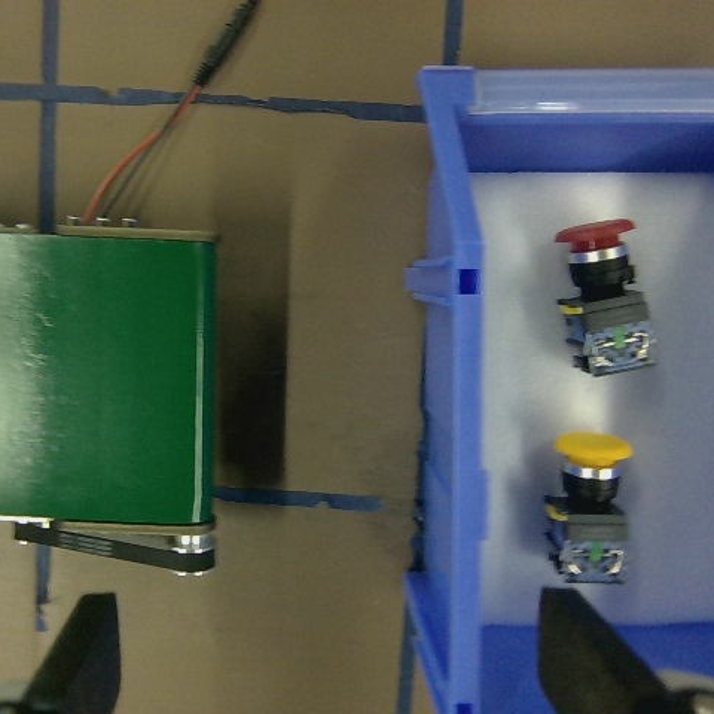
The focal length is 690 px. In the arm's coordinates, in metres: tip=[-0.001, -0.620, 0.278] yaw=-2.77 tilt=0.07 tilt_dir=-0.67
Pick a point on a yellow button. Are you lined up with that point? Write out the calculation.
Yellow button: at (589, 449)
Spot straight below the gripper: (310, 427)
Error right in the picture: about 0.160 m
Error up in the picture: about -0.011 m
Picture right, in the arm's axes = (cos(yaw), sin(yaw)) = (cos(-2.77), sin(-2.77)) = (-0.932, -0.363)
Picture up, in the arm's axes = (-sin(yaw), cos(yaw)) = (0.363, -0.932)
Move = error right * picture right + error up * picture up = 0.160 * (-0.932, -0.363) + (-0.011) * (0.363, -0.932) = (-0.153, -0.048) m
Target = tip + move = (-0.001, -0.620) + (-0.153, -0.048) = (-0.154, -0.668) m
Length of the move = sqrt((-0.153)^2 + (-0.048)^2) = 0.160 m
Lined up (within 0.02 m)? 0.160 >= 0.02, so no
